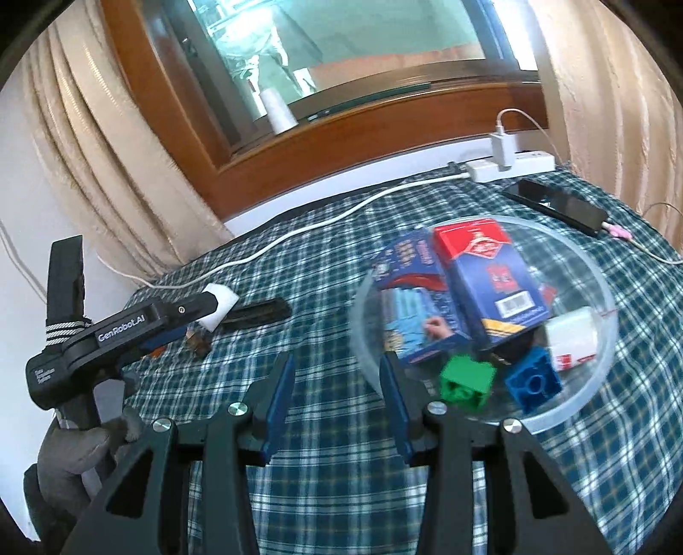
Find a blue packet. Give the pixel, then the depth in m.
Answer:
[410, 299], 0.185 m

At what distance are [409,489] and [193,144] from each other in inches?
25.23

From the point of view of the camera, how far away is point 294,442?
7.13 inches

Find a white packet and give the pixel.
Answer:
(572,337)

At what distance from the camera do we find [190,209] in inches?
19.51

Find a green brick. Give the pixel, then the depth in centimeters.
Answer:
[468, 380], 13.8 centimeters

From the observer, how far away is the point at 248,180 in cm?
50.9

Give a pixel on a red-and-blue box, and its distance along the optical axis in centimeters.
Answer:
[491, 278], 15.2 centimeters

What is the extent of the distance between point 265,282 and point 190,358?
6.11 inches

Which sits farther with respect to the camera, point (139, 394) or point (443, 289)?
point (139, 394)

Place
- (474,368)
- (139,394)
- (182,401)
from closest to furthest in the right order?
(474,368), (182,401), (139,394)

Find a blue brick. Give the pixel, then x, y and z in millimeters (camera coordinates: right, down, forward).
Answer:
(534,384), at (119, 56, 118)

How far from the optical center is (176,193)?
18.08 inches

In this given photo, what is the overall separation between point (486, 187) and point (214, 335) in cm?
46.8

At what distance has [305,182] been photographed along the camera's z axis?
518mm

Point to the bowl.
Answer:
[598, 376]

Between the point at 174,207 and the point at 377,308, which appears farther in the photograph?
the point at 174,207

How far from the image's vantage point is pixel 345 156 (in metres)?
0.475

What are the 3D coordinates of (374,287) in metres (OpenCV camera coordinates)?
(0.034, -0.004, 0.236)

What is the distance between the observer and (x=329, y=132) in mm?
440

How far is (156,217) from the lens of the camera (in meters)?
0.510

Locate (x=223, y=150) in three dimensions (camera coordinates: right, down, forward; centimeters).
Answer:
(-26.9, -33.5, 51.7)

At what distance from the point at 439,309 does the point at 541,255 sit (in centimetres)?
16.0
